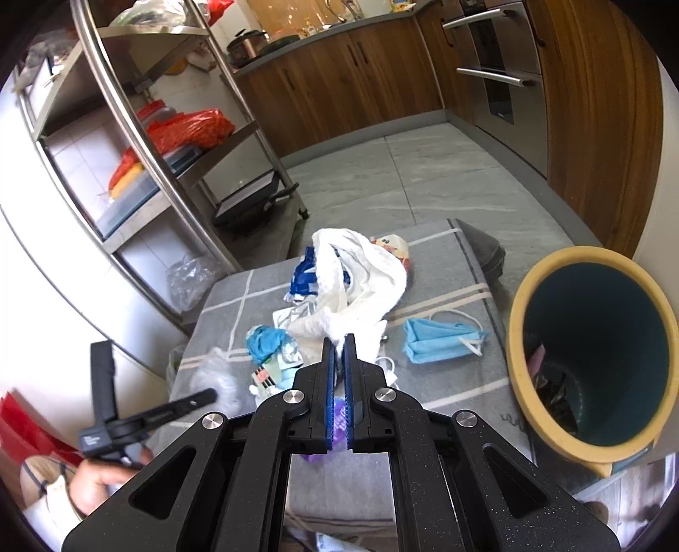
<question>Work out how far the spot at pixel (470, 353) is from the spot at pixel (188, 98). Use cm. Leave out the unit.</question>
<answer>143.9</answer>
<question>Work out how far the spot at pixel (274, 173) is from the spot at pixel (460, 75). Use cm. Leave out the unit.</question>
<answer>94.7</answer>
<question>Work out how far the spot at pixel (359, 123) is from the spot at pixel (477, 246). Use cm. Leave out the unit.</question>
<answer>135.1</answer>
